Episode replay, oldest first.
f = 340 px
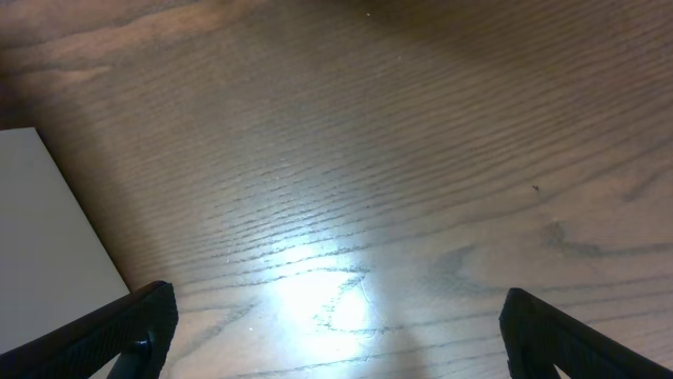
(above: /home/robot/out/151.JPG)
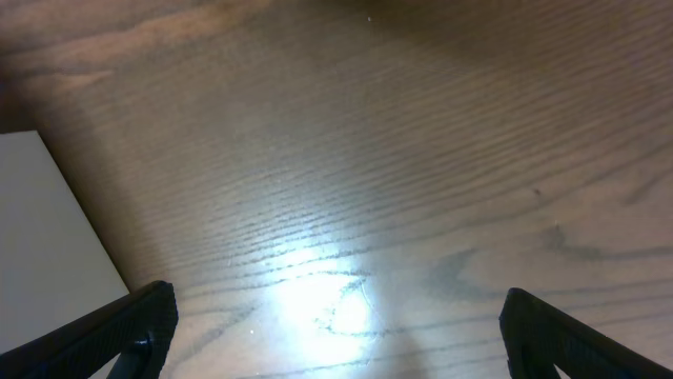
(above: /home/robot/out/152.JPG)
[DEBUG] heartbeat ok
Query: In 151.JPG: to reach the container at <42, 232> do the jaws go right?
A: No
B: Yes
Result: A
